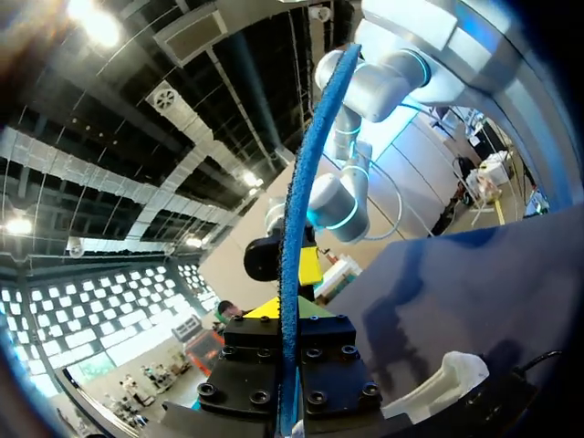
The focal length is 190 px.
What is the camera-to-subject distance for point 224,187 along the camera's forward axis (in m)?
7.023

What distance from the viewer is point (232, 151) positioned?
6001 millimetres

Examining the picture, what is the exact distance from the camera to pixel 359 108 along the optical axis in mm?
330

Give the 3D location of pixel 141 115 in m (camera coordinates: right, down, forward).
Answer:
(-3.521, -2.565, 3.003)

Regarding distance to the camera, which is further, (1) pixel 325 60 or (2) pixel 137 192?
(2) pixel 137 192

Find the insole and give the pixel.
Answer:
[301, 200]

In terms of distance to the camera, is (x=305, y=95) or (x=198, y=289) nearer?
(x=305, y=95)

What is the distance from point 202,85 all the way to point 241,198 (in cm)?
477.3

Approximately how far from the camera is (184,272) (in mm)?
7352

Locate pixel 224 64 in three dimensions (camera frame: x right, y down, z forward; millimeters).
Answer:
(-1611, -3869, 3285)

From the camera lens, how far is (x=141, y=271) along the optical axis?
248.01 inches

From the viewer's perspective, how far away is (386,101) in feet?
0.960

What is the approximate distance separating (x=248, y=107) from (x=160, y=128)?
8.669 ft

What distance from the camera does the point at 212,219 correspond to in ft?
23.418

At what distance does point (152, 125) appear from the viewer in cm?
345.1

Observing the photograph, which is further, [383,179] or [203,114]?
[203,114]

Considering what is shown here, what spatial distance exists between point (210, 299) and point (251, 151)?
6.093 m

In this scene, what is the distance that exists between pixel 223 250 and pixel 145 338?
637.8 cm
